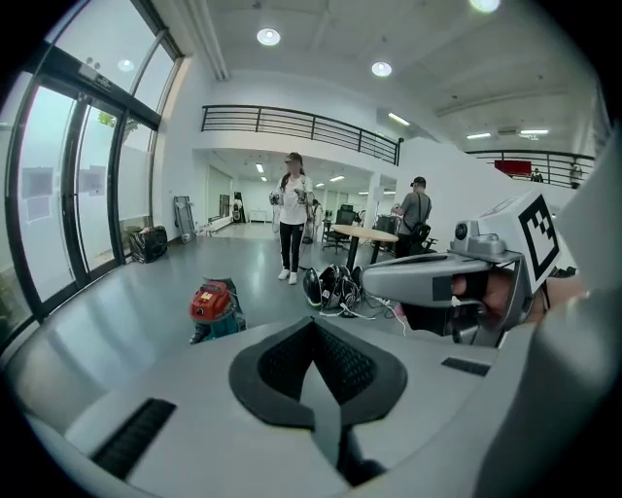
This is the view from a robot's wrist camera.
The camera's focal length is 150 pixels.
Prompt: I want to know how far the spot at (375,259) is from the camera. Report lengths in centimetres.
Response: About 216.8 cm.

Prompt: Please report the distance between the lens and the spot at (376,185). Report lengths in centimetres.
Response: About 443.3 cm.

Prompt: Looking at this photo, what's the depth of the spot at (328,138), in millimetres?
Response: About 3743 mm.

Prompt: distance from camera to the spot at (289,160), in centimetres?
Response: About 145.5 cm.

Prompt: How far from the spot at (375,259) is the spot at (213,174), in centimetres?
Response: About 588.8 cm.

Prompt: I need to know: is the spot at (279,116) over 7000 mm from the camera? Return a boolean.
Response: False

